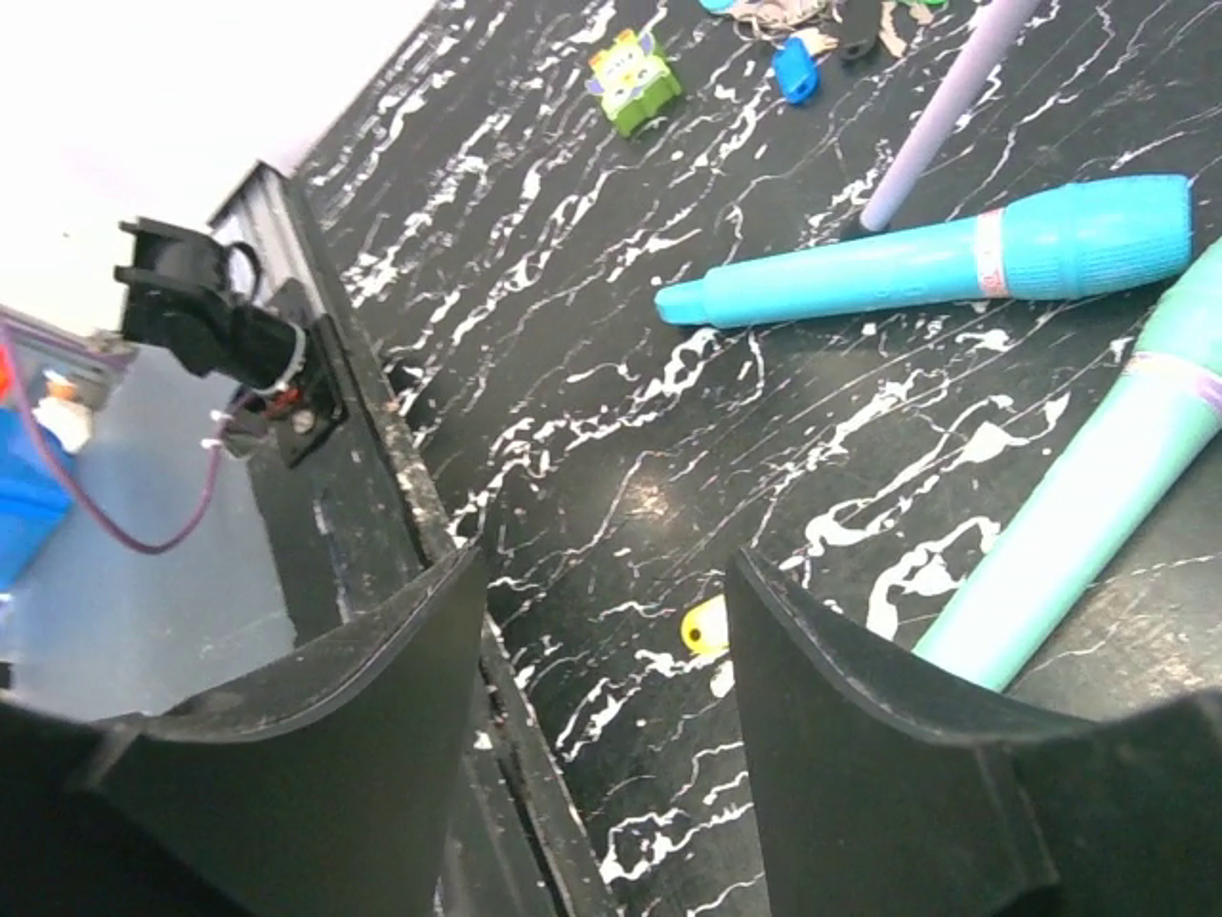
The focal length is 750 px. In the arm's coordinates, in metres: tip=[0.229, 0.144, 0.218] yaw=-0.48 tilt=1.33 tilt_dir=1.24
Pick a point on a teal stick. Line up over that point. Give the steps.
Teal stick: at (1159, 411)
Where the gripper would land: (866, 690)
Error right in the picture ≈ 0.119 m
Error up in the picture ≈ 0.078 m
Picture right, in the arm's axes = (cos(yaw), sin(yaw)) = (cos(-0.48), sin(-0.48)) = (0.887, -0.462)
Picture up, in the arm's axes = (-sin(yaw), cos(yaw)) = (0.462, 0.887)
Move = error right * picture right + error up * picture up = 0.119 * (0.887, -0.462) + 0.078 * (0.462, 0.887) = (0.142, 0.014) m
Target = tip + move = (0.229, 0.144) + (0.142, 0.014) = (0.371, 0.158) m
Length of the move = sqrt(0.142^2 + 0.014^2) = 0.143 m
Lined up to begin with (within 0.02 m)? 0.143 >= 0.02, so no
